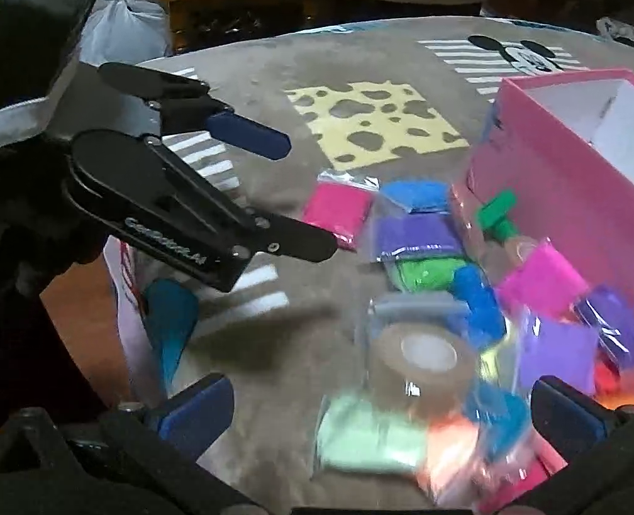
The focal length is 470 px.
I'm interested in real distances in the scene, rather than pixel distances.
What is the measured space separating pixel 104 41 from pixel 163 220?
111.1cm

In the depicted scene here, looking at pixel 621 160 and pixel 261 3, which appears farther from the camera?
pixel 261 3

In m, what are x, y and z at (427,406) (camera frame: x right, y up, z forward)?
(0.050, -0.069, 0.203)

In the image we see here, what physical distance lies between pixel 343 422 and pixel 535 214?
0.205 metres

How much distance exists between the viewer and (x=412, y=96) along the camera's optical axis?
1.534ft

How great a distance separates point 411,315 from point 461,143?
0.807 feet

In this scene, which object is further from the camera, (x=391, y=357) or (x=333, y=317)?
(x=333, y=317)

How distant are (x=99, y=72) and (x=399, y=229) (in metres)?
0.213

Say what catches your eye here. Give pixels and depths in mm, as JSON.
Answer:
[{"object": "pale green bag", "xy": [369, 442], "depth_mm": 210}, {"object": "brown tape roll", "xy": [421, 362], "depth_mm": 210}]

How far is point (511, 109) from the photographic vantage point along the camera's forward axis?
0.305 m

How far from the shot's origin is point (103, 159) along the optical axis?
0.571 ft

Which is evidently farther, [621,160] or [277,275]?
[621,160]

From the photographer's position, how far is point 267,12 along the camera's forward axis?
1.059 metres

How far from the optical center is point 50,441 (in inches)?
2.77

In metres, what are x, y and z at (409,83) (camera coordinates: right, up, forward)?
(0.098, 0.193, 0.488)

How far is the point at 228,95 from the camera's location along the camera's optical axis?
44.7 centimetres

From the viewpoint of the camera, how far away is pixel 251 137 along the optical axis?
27.5cm

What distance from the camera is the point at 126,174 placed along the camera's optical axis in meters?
0.176
